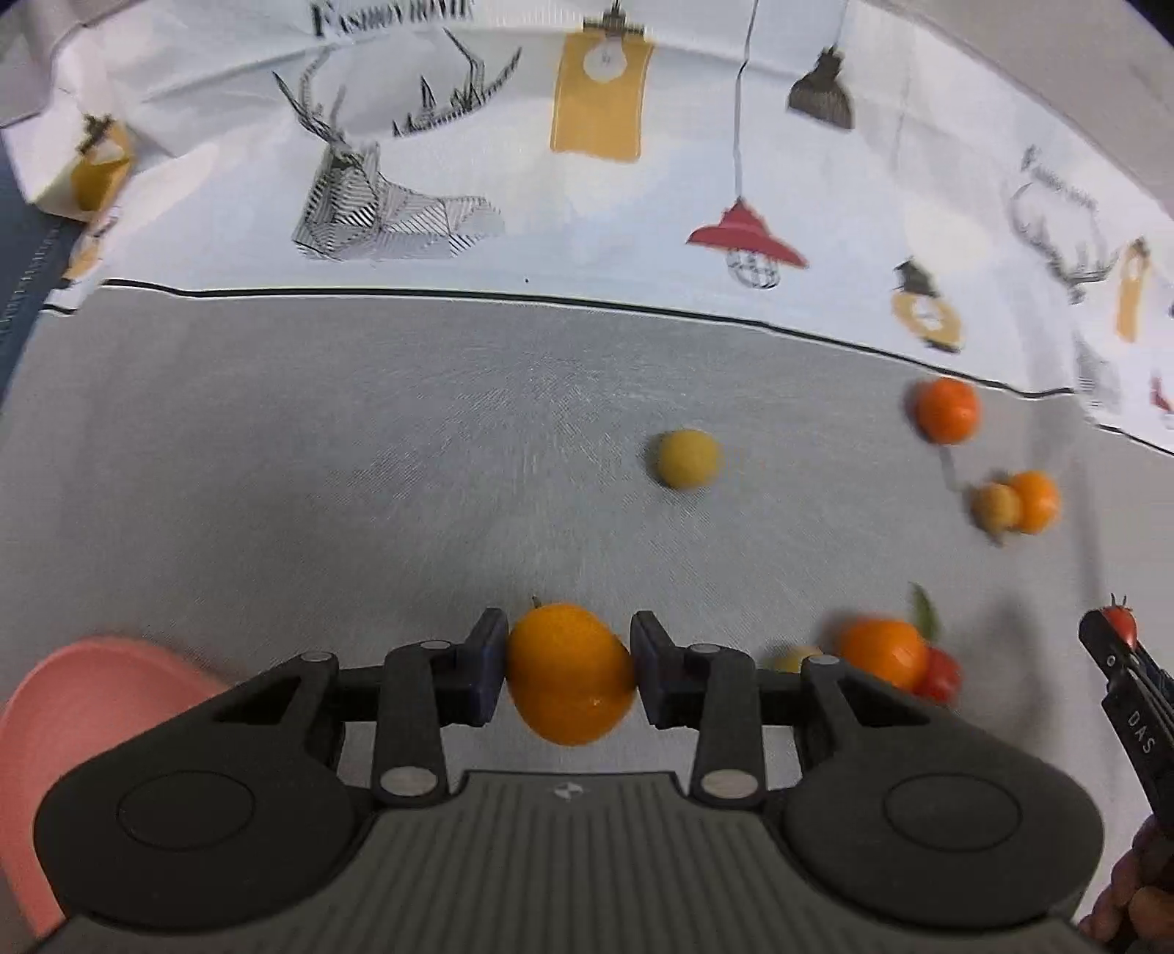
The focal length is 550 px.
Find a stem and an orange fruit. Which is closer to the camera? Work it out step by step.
Stem: at (924, 612), depth ≈ 23.0 cm
Orange fruit: at (569, 687), depth ≈ 12.3 cm
Depths: 12.3 < 23.0
Closer to the camera: orange fruit
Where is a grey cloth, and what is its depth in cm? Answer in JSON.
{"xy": [367, 478], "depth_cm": 22.6}
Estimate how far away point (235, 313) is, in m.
0.248
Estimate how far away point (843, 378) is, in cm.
27.7
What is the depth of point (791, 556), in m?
0.233
